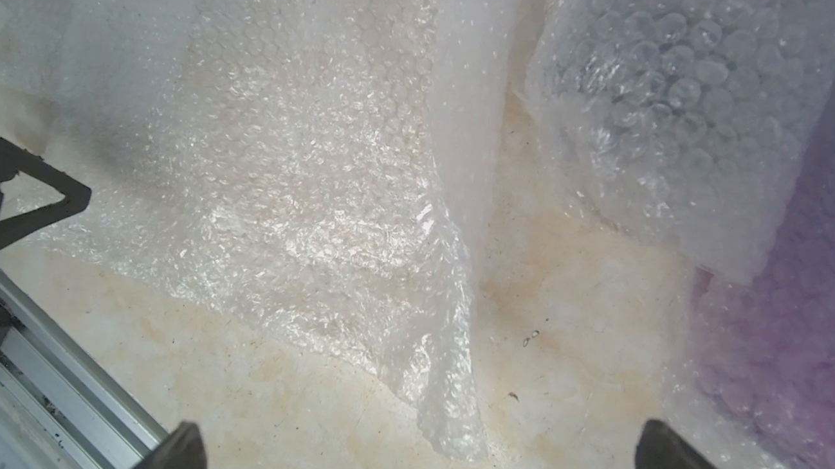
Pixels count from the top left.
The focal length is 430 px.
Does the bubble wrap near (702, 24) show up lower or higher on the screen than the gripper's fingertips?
Higher.
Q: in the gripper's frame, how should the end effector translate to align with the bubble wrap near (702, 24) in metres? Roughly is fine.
0.09 m right, 0.07 m up.
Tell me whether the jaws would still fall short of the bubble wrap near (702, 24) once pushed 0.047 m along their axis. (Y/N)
Y.
